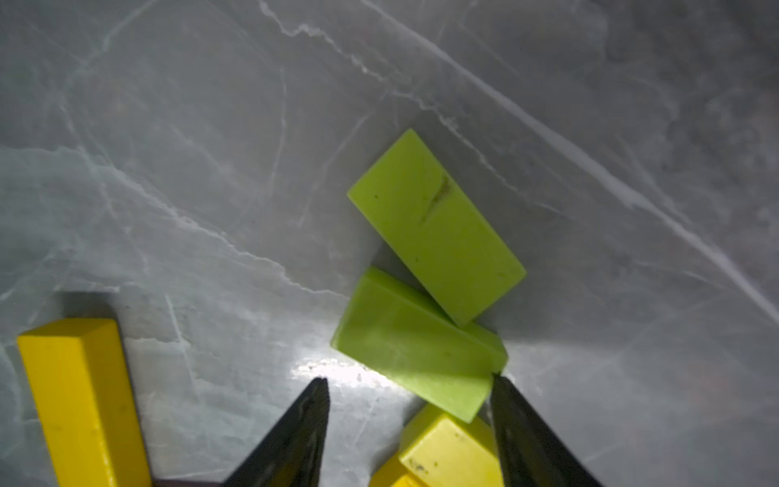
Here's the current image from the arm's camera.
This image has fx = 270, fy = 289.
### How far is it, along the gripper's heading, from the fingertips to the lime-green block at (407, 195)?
About 1.0 inches.

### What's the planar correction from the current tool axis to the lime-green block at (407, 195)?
Right: 0.1 inches; up: 2.3 inches.

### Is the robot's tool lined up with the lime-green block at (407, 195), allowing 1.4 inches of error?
no

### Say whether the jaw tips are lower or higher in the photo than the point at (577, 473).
Higher.

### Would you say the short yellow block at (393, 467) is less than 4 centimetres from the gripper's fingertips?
no

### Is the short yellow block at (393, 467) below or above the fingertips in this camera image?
Below.

